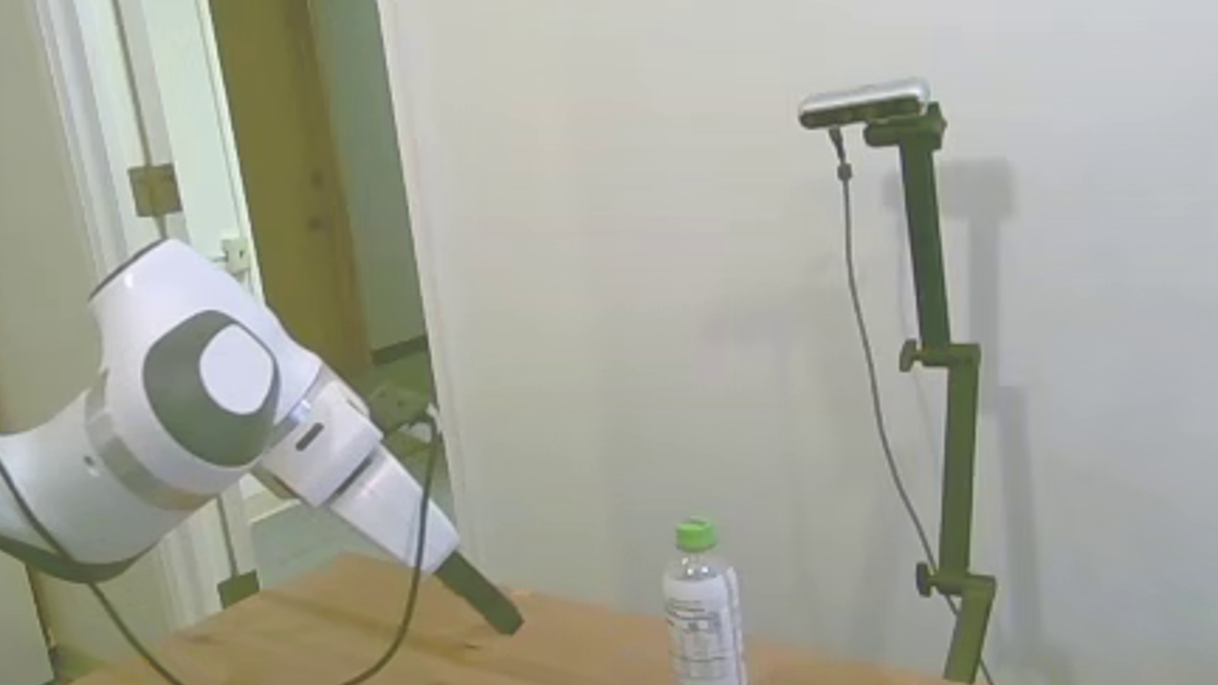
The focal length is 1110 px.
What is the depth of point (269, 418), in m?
0.640
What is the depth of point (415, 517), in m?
0.684
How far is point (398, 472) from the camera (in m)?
0.680
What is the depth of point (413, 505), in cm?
68.2
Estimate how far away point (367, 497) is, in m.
0.677
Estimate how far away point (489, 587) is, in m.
0.760
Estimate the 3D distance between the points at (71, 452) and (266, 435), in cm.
10.7
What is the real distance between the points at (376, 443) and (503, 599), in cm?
15.9
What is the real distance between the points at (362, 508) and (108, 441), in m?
0.153
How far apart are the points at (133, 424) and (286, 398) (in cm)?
12.0
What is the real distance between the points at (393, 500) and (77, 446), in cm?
18.4
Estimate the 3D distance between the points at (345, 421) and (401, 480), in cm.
5.1
